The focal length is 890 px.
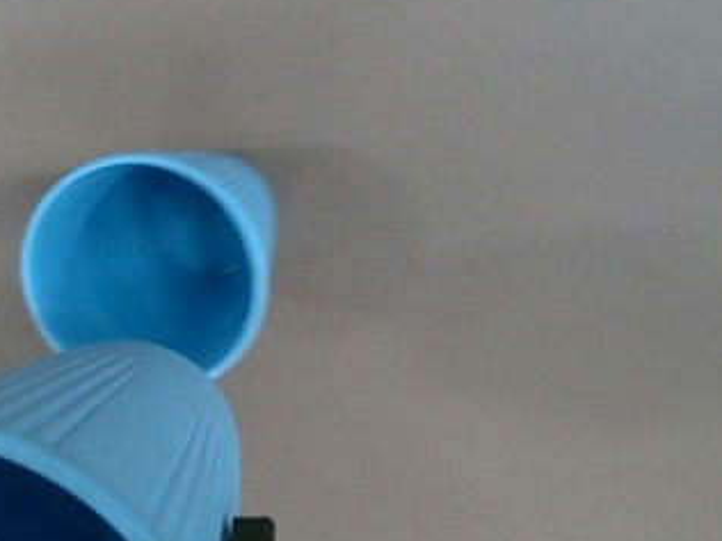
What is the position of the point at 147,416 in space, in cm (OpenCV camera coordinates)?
(-4.0, 2.8, 16.5)

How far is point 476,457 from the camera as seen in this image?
419mm

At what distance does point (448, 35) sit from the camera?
36.8cm

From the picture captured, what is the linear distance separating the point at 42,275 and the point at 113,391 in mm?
162

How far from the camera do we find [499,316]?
400mm

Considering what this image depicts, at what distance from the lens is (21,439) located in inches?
4.80

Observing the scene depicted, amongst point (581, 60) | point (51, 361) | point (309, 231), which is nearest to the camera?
point (51, 361)

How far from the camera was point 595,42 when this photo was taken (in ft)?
1.20

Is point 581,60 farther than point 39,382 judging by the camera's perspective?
Yes

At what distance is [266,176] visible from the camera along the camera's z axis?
0.39m

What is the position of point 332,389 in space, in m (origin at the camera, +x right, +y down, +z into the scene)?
(-0.014, 0.055, 0.415)

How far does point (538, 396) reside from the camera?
40.9 centimetres

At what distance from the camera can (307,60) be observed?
1.229ft

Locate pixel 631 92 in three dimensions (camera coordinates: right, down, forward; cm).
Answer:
(11.0, -7.3, 36.9)

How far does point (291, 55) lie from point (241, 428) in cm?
17.7

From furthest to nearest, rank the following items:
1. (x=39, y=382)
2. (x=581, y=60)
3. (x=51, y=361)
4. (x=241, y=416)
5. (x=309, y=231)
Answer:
1. (x=241, y=416)
2. (x=309, y=231)
3. (x=581, y=60)
4. (x=51, y=361)
5. (x=39, y=382)

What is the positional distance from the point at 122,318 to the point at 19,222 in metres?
0.09

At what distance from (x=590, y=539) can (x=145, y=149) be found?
0.28 metres

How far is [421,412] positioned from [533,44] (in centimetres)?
17.1

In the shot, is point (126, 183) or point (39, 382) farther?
point (126, 183)

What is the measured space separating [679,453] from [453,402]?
4.04 inches

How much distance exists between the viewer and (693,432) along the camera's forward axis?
0.41 meters

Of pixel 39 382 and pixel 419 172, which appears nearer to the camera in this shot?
pixel 39 382
